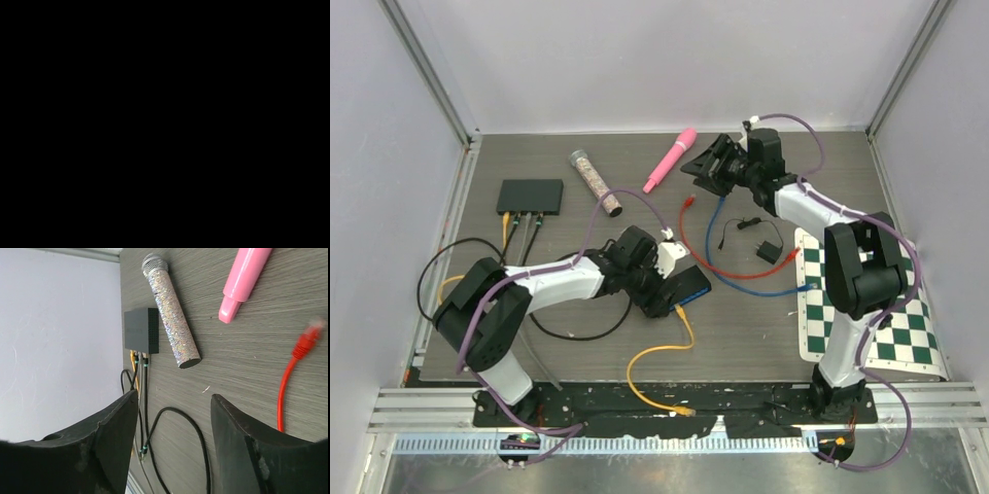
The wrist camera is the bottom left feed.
Q1. Forward gap along the gripper's pointing direction between gripper tips and the red plug at <308, 334>?
A1. 8.3 cm

Q2. Should the end effector go left or right so it's aligned with the red plug at <308, 334>?
A2. Right

